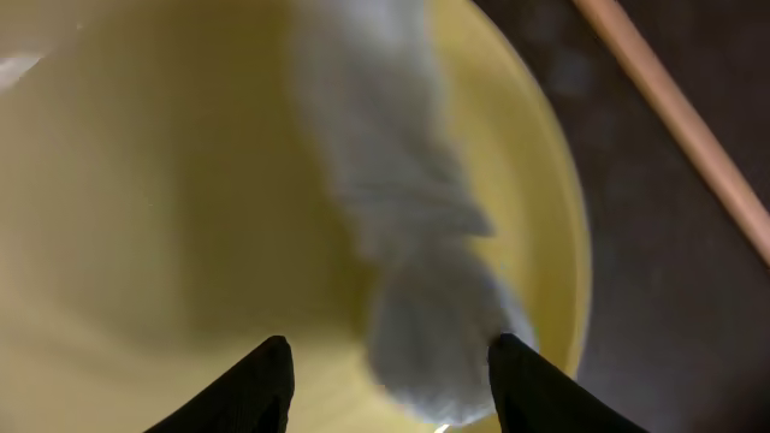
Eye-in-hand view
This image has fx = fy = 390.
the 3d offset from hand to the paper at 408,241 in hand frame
Right 0.7 cm; up 1.7 cm; forward 2.7 cm.
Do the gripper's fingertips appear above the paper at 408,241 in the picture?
No.
